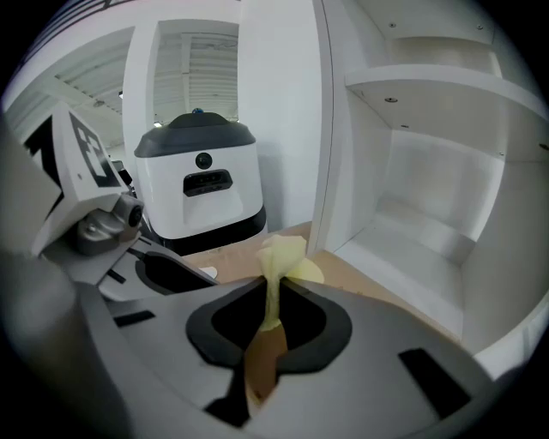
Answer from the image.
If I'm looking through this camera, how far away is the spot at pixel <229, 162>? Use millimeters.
The estimated depth of the spot at pixel <229, 162> from the camera is 423 mm.

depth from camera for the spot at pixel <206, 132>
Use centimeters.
The spot at pixel <206, 132> is at a depth of 34.4 cm.

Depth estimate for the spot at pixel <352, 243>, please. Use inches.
The distance from the camera to the spot at pixel <352, 243> is 8.8 in.

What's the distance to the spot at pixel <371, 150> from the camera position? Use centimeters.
In camera coordinates, the spot at pixel <371, 150> has a depth of 15.5 cm.

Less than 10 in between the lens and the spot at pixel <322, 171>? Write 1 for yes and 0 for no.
1

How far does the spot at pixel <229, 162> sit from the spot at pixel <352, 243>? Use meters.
The spot at pixel <352, 243> and the spot at pixel <229, 162> are 0.440 m apart.

